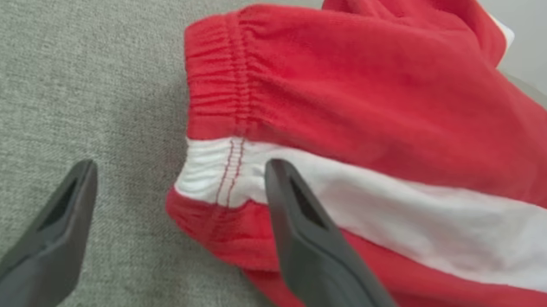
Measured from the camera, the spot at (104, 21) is 7.0 in away.
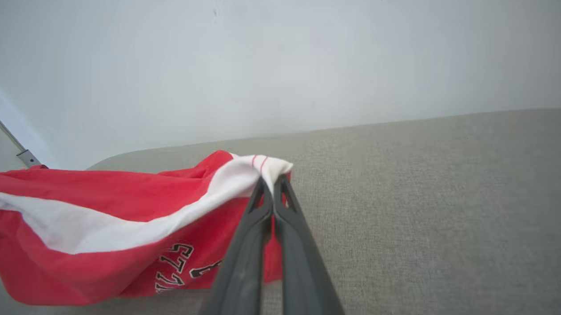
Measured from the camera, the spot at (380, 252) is 7.2 in away.
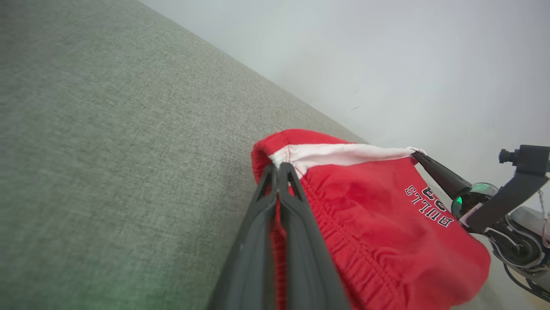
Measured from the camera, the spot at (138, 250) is 3.2 in away.
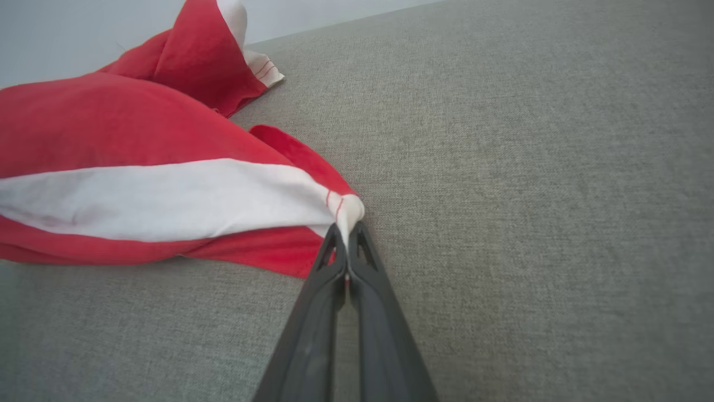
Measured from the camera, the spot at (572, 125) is 5.0 in away.
